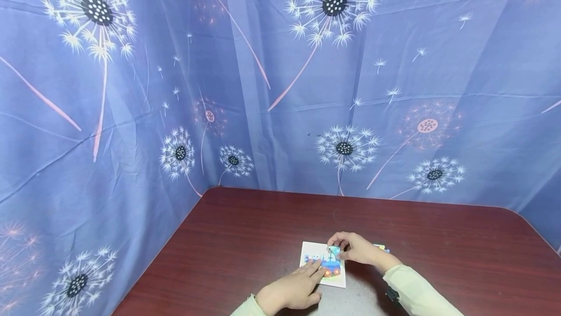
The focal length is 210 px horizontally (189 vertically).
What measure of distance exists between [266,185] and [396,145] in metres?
0.446

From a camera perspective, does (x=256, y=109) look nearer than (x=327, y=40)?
No

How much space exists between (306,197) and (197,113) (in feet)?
1.610

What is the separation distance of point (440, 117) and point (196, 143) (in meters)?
0.710

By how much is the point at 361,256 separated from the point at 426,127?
0.384m

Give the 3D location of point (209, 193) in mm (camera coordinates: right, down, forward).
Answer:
(-264, 156, 812)

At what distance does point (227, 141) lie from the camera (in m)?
0.689

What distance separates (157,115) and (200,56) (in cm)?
20.7

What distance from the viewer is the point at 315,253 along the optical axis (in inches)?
21.52

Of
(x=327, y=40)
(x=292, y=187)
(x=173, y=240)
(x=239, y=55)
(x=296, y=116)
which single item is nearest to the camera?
(x=327, y=40)

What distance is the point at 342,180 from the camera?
68.2 centimetres

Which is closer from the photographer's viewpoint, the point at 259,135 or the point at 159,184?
the point at 159,184

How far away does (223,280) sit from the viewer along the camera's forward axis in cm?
51.7

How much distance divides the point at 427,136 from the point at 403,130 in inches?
2.37

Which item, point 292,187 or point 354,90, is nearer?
point 354,90

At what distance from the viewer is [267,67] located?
1.689ft

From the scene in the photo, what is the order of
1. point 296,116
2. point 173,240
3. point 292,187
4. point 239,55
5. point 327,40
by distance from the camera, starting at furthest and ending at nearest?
1. point 292,187
2. point 173,240
3. point 296,116
4. point 239,55
5. point 327,40

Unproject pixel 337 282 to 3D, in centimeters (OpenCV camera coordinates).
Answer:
(13.9, 32.2, 48.6)

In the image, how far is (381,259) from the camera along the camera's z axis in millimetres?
428

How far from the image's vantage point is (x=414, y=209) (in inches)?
25.68

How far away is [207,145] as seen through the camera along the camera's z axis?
0.752m

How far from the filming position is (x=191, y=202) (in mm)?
725

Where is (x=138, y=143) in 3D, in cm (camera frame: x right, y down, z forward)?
(-30.8, -3.5, 46.2)
